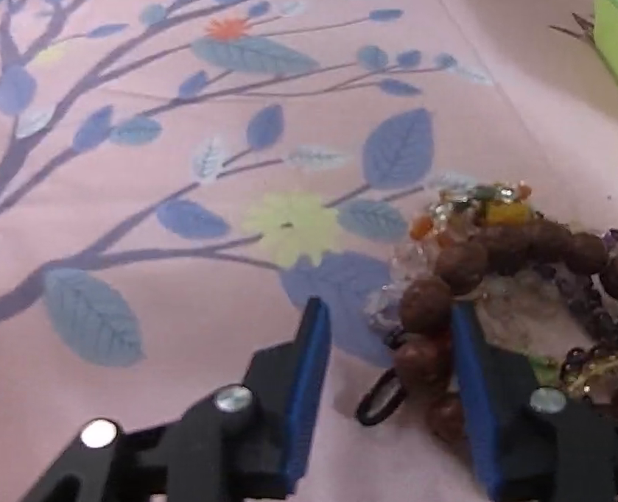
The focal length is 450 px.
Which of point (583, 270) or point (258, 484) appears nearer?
point (258, 484)

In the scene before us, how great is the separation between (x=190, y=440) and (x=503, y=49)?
25.9cm

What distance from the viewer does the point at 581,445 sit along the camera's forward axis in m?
0.059

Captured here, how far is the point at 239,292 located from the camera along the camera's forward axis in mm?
144

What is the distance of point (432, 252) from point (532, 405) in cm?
8.1

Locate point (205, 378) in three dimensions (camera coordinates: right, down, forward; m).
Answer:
(-0.031, 0.038, 0.129)

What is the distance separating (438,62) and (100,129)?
0.172 m

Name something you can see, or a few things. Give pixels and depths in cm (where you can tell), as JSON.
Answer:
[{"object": "big brown bead bracelet", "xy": [529, 252]}, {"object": "gold chain", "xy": [610, 366]}, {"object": "pink flowered cloth", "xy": [87, 156], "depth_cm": 17.2}]

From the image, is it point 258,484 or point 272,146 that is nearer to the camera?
point 258,484

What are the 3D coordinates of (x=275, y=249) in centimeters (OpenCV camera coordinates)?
(-1.1, -0.1, 15.3)

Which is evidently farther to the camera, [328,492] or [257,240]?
[257,240]

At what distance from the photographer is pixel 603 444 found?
0.191 feet

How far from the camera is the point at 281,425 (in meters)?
0.077

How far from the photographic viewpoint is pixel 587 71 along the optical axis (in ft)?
0.748

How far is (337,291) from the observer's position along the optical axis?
14.5cm

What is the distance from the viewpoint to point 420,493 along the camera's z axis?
0.112m

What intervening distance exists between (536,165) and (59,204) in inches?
7.90

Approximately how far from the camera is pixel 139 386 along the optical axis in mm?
126
